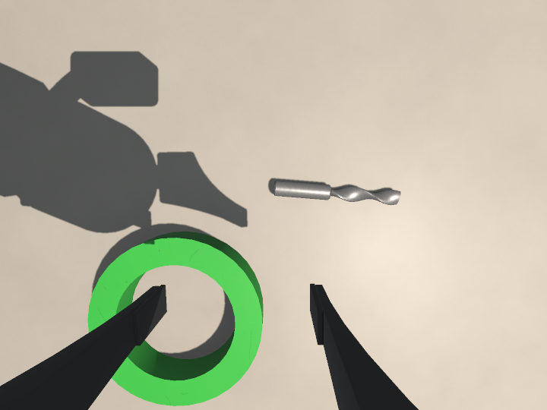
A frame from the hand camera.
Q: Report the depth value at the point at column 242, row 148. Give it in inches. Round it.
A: about 8 in
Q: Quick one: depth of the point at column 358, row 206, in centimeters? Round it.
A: about 22 cm
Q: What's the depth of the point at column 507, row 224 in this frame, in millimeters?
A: about 218 mm
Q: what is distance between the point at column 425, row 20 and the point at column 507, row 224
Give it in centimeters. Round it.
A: about 15 cm
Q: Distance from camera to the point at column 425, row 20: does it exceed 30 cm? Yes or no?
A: no
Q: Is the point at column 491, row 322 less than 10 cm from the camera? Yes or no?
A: no
